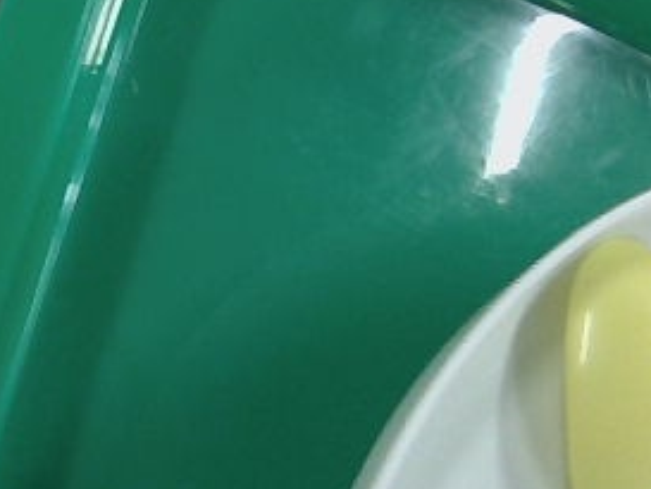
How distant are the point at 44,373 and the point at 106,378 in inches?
0.42

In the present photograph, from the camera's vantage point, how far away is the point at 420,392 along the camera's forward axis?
170 mm

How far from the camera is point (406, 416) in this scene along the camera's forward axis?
0.167m

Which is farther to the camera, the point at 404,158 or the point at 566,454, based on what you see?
the point at 404,158

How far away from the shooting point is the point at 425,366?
0.212 meters

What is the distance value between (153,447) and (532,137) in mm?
95

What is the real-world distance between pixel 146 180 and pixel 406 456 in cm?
6.5

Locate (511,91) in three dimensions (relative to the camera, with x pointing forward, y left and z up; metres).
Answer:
(0.221, -0.036, 0.030)

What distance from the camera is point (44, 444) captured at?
0.596 ft

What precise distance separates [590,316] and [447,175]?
47 millimetres

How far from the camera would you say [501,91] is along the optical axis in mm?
220

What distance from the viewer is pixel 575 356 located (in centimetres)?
17.8

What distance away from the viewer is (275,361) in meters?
0.199

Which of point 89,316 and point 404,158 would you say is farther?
point 404,158

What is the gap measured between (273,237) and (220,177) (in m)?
0.014

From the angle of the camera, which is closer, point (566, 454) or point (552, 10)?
point (566, 454)

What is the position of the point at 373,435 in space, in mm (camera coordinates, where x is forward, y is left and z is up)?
(207, -9, -35)

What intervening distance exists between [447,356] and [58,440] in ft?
0.215

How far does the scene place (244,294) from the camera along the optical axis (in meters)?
0.197

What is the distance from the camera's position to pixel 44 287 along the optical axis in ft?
0.597

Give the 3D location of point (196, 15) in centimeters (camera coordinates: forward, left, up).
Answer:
(19.4, 2.3, 4.1)
